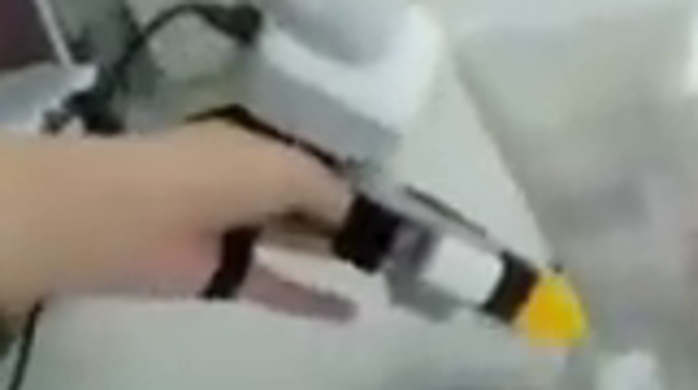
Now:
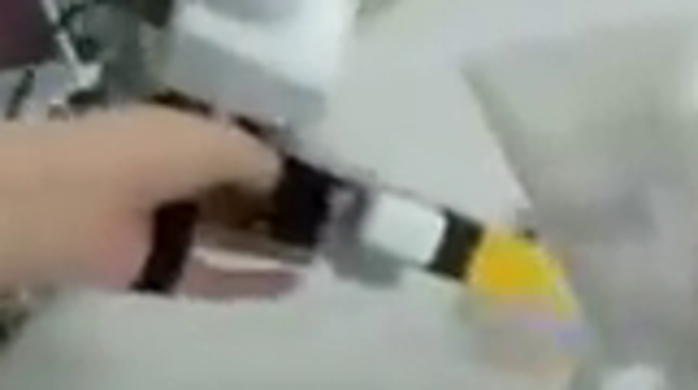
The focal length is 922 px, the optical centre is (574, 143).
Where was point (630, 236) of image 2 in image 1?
[623, 224]
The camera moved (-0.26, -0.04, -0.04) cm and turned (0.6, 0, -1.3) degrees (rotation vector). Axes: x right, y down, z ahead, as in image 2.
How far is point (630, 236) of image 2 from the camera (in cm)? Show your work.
Match in image 1: (623, 224)
Lens distortion: small
Without the rotation = (623, 224) rotated by (-0.6, 0, 1.3) degrees = (621, 235)
Parallax in x = 621 − 630 = -9 px, too small to triangulate
Estimated depth ≈ 22.7 cm
